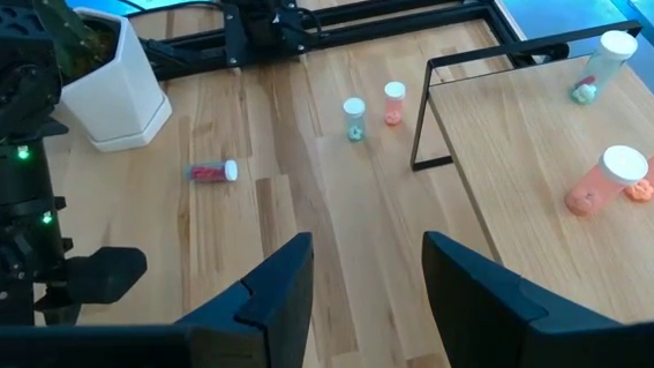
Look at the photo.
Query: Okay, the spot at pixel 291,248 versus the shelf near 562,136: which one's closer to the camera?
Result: spot at pixel 291,248
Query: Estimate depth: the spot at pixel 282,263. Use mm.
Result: 84
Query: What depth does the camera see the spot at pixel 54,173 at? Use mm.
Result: 530
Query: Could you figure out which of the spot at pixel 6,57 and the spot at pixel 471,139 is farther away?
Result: spot at pixel 471,139
